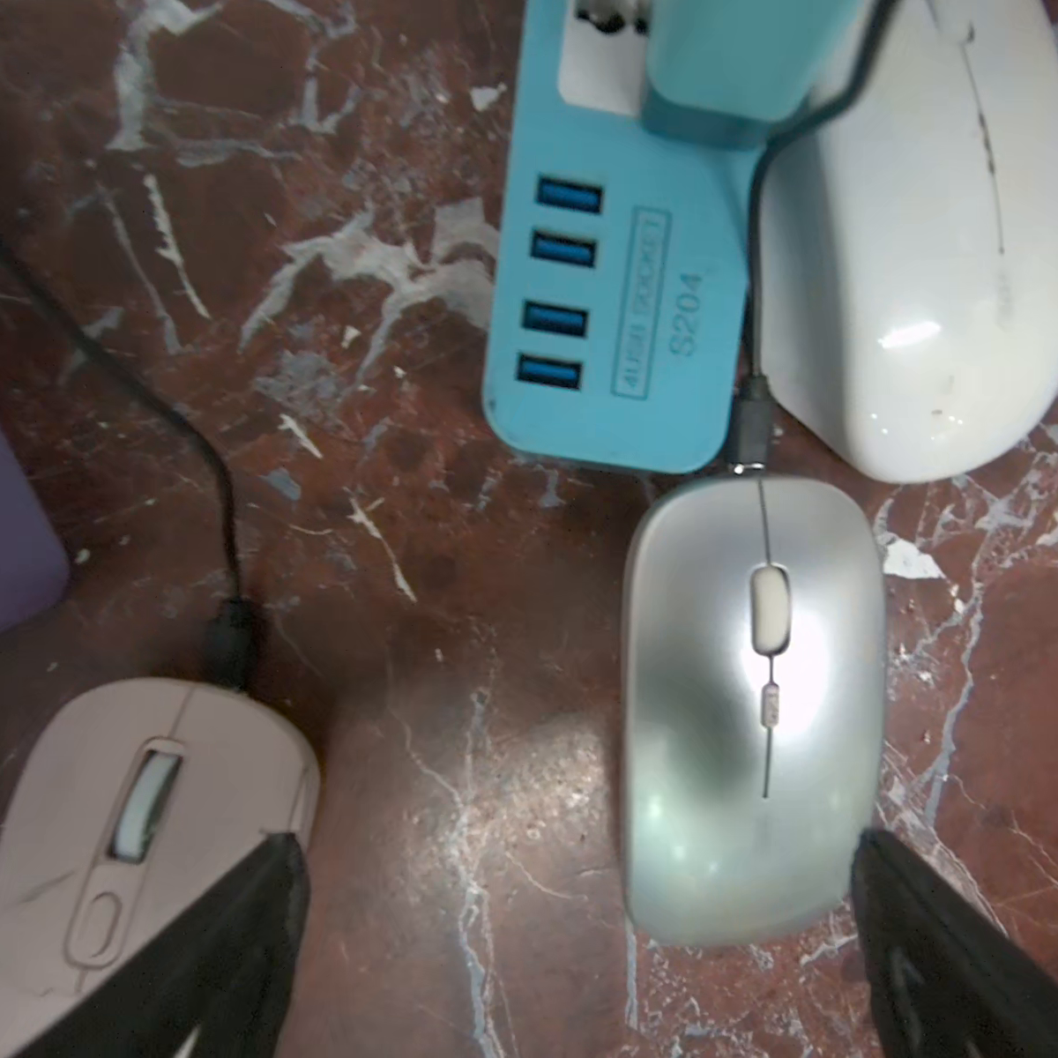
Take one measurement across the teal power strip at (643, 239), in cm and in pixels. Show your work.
Physical size ≈ 4.8 cm
Edge pixels: (502, 223), (744, 251)
Size in pixels = sqrt((744 - 502)^2 + (251 - 223)^2) = 244 px
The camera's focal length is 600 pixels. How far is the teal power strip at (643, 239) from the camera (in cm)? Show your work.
Distance from the camera = focal length * physical size / size in pixels = 600 * 4.8 / 244 = 11.8 cm
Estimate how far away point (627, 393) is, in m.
0.118
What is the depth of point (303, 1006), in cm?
15.3
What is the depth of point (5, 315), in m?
0.137
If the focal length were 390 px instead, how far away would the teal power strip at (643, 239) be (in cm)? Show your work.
Distance from the camera = focal length * physical size / size in pixels = 390 * 4.8 / 244 = 7.7 cm
